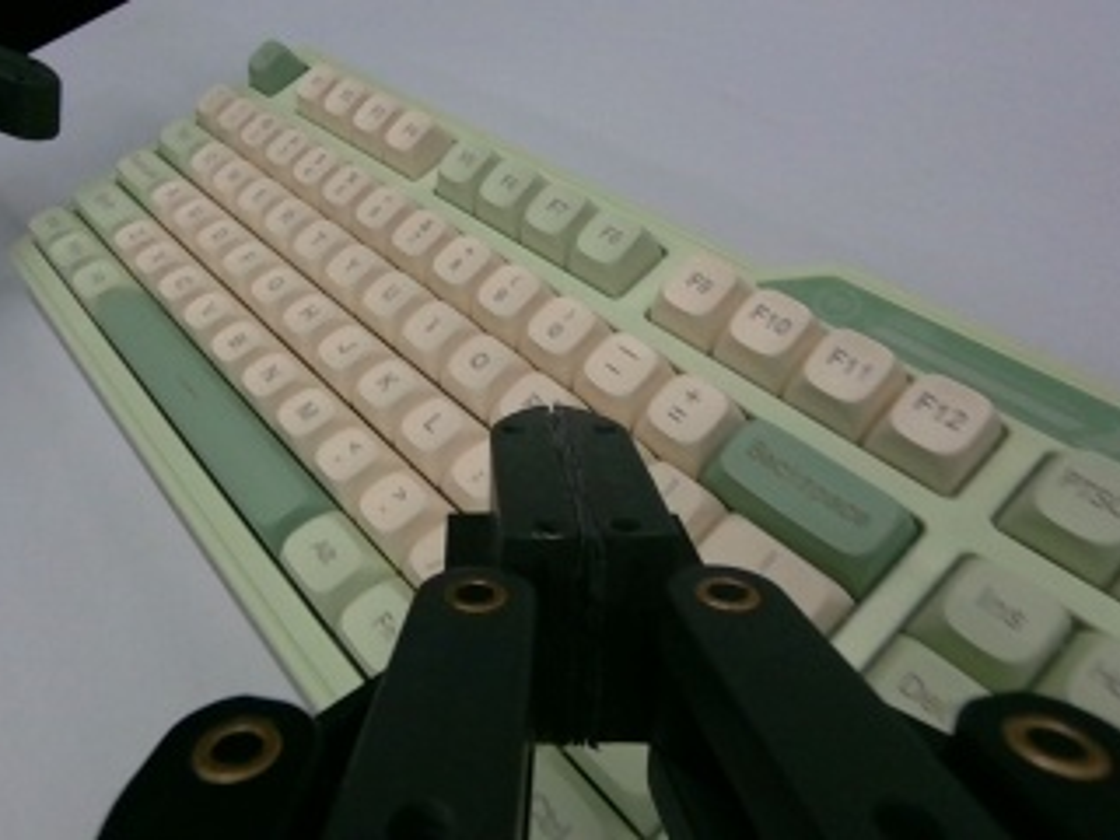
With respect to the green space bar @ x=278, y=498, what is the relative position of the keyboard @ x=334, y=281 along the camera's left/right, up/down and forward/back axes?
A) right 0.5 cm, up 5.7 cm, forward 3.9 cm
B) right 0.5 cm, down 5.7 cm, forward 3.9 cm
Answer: A
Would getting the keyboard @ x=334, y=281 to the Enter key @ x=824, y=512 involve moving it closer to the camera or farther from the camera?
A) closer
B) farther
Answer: A
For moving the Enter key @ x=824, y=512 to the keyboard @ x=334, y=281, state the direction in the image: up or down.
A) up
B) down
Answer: A
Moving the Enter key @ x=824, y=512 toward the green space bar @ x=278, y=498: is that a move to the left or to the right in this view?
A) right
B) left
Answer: B
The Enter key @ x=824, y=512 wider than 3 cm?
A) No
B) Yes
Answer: A
